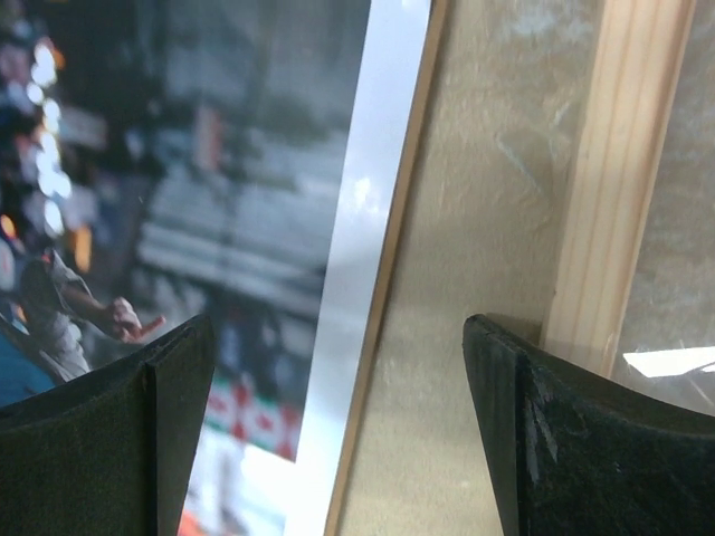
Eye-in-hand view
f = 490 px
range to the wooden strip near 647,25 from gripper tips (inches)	4.3
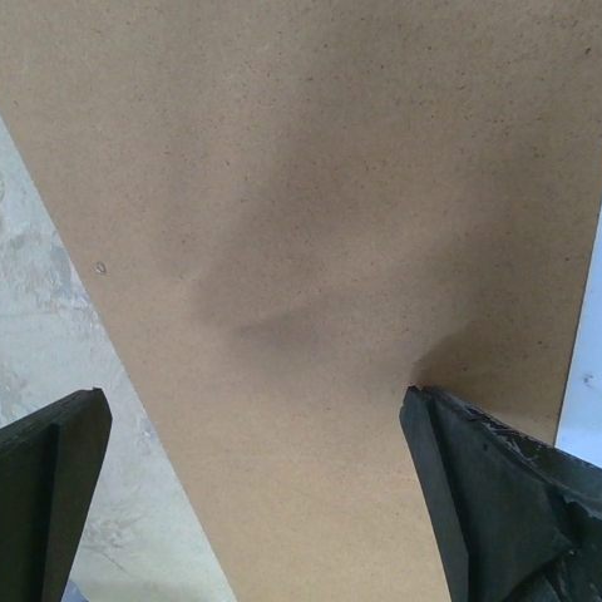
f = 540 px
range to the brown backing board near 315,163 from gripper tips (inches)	2.5
